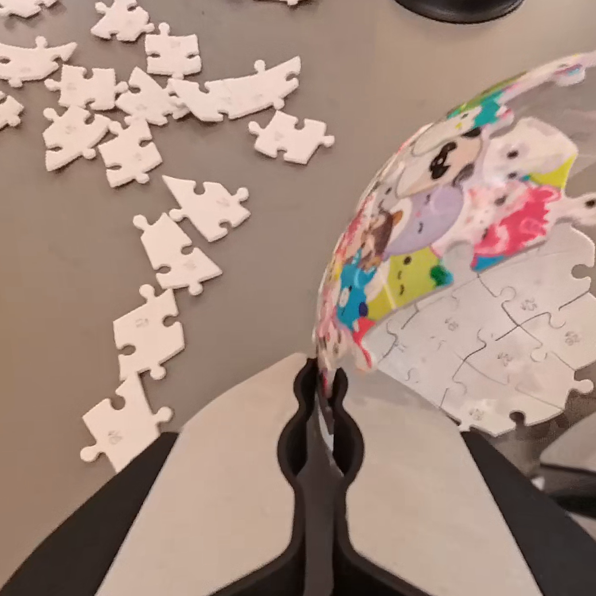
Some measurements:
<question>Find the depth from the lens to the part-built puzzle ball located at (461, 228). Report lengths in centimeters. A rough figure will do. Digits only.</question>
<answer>8</answer>
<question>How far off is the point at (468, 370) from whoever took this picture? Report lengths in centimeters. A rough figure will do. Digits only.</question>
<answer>18</answer>
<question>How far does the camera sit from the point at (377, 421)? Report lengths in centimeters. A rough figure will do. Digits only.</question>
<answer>9</answer>
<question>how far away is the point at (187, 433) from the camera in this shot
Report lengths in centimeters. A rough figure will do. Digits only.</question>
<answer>9</answer>
